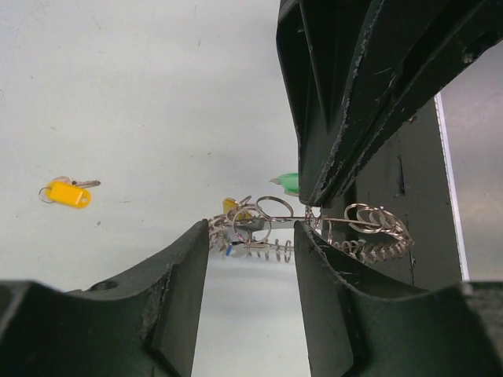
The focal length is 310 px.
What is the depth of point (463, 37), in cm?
8.2
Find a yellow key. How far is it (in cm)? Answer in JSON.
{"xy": [67, 194], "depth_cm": 32.8}
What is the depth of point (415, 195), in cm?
36.0
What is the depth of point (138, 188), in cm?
34.4
